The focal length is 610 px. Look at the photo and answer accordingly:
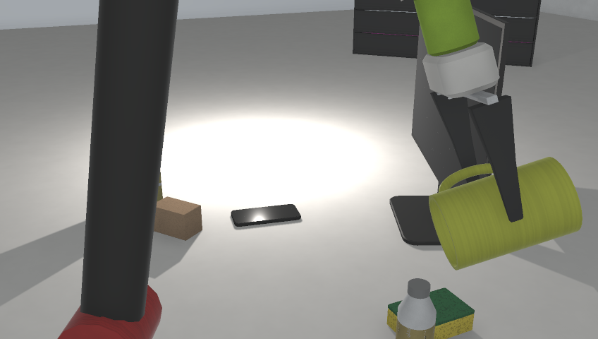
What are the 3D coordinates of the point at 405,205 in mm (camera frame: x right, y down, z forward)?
(234, 80, 1344)

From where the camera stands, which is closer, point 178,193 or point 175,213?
point 175,213

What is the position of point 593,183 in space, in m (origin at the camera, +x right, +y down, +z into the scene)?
(0.713, 0.035, 1.485)

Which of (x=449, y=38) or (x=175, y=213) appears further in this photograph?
(x=175, y=213)

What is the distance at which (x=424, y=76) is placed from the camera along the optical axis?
4.516ft

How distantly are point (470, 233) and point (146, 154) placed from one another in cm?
29.0

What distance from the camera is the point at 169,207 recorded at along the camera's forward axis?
4.011 feet

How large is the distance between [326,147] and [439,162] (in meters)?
0.526

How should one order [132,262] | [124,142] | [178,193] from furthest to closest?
[178,193] > [132,262] > [124,142]

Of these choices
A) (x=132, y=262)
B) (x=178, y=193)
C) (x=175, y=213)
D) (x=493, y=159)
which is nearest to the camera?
(x=493, y=159)

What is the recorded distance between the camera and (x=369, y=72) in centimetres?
261.5

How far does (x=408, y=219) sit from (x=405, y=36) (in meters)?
1.758

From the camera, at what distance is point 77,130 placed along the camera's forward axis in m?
1.870

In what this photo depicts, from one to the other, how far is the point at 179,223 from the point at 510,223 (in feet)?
2.651

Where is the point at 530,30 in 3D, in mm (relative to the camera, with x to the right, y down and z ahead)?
(1004, -604, 2657)

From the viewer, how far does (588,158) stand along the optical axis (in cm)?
164.8

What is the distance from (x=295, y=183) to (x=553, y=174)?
992 mm

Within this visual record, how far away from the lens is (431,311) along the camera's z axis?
2.685ft

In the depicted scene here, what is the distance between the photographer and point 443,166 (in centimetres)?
120.8

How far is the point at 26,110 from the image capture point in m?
2.069

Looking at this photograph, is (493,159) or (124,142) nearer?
(493,159)

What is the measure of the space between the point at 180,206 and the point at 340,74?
1.487 meters

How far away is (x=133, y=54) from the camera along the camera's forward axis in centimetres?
50.2
